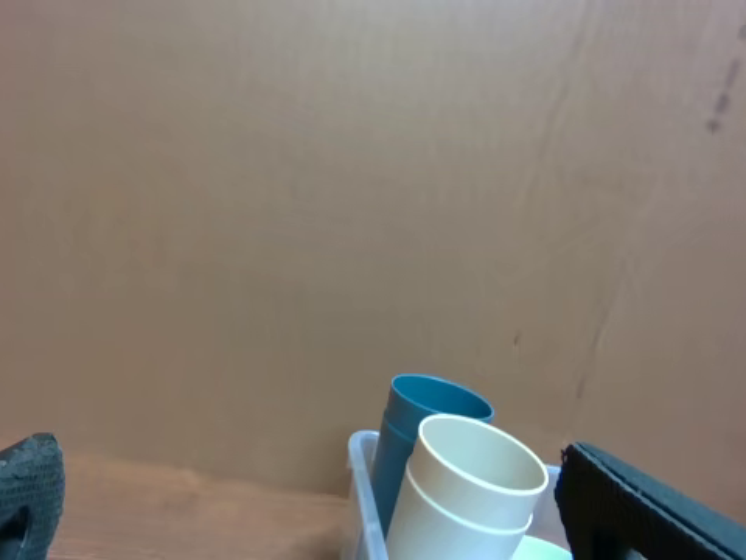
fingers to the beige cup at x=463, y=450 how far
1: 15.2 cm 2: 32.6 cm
2
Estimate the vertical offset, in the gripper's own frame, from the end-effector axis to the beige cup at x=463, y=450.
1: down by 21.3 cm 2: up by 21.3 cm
1
